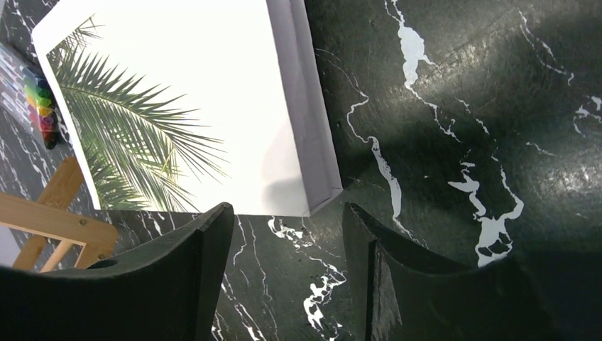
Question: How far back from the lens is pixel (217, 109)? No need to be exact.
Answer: 0.17 m

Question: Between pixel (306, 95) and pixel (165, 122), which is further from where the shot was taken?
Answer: pixel (165, 122)

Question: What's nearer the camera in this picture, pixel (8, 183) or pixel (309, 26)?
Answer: pixel (309, 26)

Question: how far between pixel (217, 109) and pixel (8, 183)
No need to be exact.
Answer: 0.72 m

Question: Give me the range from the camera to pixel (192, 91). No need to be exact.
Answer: 0.18 m

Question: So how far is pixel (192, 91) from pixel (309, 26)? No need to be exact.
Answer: 0.08 m

